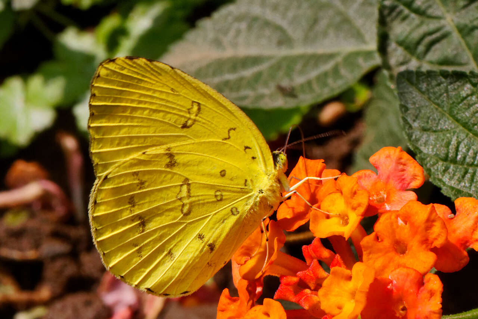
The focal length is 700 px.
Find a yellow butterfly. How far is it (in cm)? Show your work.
Position in the image: (174, 175)
Endpoints: (145, 59), (197, 288)
Span in the image = √((197 − 145)² + (288 − 59)²) = 235 px
True span ≈ 2.7 cm
Distance from the camera = focal length × true span / span in the image = 700 × 2.7 / 235 = 8.0 cm
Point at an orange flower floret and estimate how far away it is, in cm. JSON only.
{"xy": [404, 239], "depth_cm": 6.4}
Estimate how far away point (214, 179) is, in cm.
8.0
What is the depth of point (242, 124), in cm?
7.8
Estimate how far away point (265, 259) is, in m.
0.070
